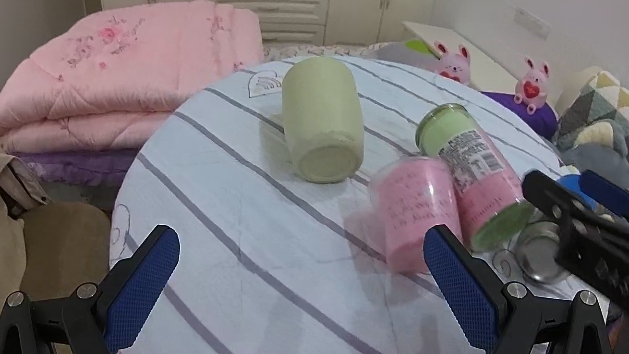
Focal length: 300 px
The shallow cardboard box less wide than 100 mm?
I don't see a shallow cardboard box.

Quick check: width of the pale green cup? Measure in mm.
~69 mm.

